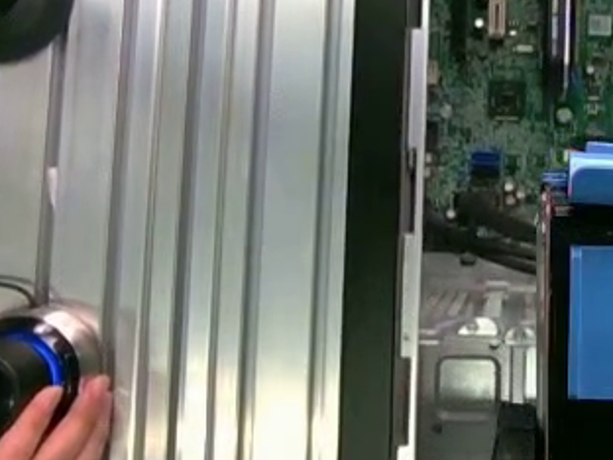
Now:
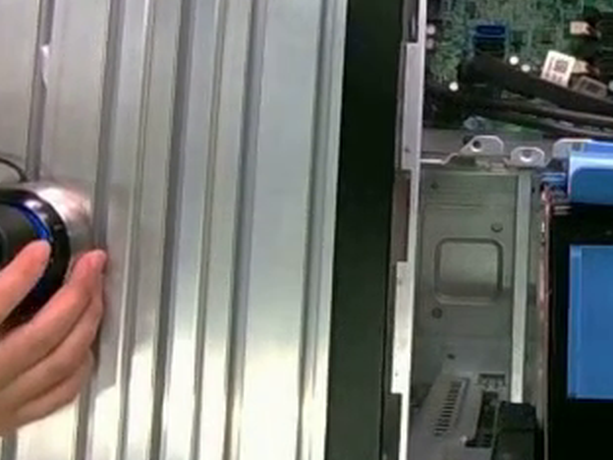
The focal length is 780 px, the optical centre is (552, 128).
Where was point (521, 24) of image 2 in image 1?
[515, 148]
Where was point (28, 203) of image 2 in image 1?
[37, 329]
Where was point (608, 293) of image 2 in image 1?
moved
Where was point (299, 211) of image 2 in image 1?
[302, 330]
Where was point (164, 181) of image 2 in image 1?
[169, 302]
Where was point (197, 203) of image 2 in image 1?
[202, 323]
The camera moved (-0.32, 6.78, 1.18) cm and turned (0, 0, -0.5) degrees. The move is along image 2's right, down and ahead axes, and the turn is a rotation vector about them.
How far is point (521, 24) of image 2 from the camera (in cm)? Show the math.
Match in image 1: (515, 148)
Lens distortion: small
With the camera's turn undone = (515, 148) rotated by (0, 0, 0.5) degrees = (515, 148)
Parallax in y = 148 - 24 = 124 px
Pixels from centre = 148 - 128 = 20 px
Depth = (focal length × move down - pixels from centre × move ahead) / parallax = (780 × 6.78 - 20 × 1.18) / 124 = (5288.4 - 23.6) / 124 = 5264.8 / 124 = 42.5 cm
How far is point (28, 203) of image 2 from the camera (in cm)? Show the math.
Match in image 1: (37, 329)
Lens distortion: too large to triangulate
Depth by eye ≈ 40.5 cm
